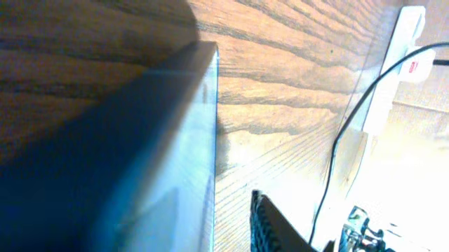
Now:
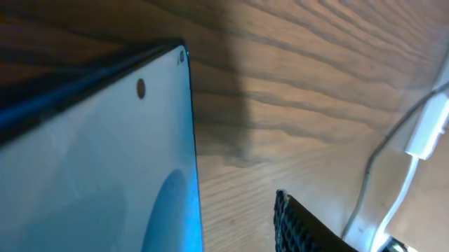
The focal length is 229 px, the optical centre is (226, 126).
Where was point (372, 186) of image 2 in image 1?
[337, 166]
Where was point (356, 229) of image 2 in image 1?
[326, 208]
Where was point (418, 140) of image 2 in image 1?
[373, 117]
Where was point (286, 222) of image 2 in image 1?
on the gripper
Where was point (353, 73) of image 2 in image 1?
[314, 59]
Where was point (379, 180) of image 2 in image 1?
[342, 160]
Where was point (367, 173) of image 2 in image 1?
[333, 155]
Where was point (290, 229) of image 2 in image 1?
on the gripper
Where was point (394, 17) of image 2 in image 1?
out of view
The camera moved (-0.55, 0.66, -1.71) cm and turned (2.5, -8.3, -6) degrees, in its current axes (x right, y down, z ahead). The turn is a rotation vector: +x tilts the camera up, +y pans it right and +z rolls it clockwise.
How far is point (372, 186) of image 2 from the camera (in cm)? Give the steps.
Match in image 1: (337, 166)
Lens distortion: small
Corrected for the turn = (337, 166) rotated by (-2.5, 8.3, 6) degrees = (377, 195)
Parallax in y = 195 − 186 = 9 px, too small to triangulate
Depth ≈ 32.1 cm
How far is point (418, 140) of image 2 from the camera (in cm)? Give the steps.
Match in image 1: (373, 117)
Lens distortion: small
Corrected for the turn = (373, 117) rotated by (-2.5, 8.3, 6) degrees = (425, 146)
Parallax in x = 425 − 418 = 7 px, too small to triangulate
Depth ≈ 36.9 cm
